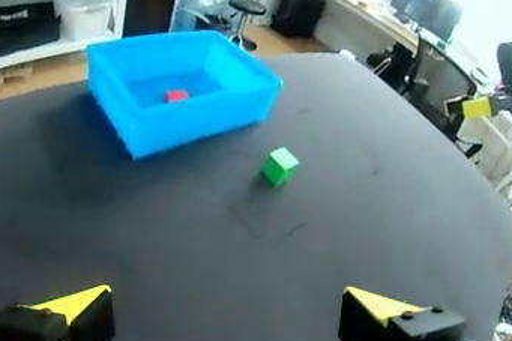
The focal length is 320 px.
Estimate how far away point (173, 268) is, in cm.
27.7
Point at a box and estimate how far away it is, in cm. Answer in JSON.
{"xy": [123, 116], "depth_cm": 33.2}
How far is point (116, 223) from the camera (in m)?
0.293
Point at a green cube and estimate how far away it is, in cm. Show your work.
Pixel: (278, 164)
Opposite edges: (265, 180), (292, 153)
Size in pixels = sqrt((292 - 265)^2 + (180 - 153)^2) = 38 px
Real size: about 4.7 cm
Distance = focal length * real size / size in pixels = 320 * 4.7 / 38 = 39.6 cm
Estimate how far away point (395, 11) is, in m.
2.224
